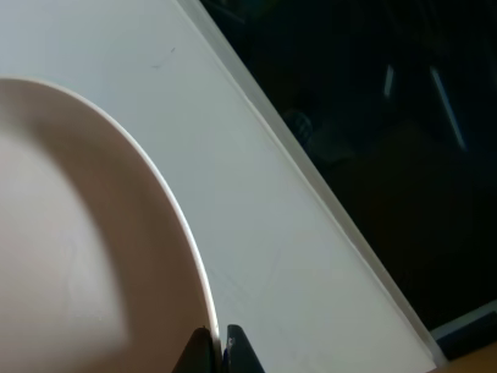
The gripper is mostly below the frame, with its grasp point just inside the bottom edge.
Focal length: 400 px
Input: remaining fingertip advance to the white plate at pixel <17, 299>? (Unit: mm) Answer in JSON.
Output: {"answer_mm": 38}
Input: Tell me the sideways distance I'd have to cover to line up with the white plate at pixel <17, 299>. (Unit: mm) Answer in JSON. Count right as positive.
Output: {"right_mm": -66}
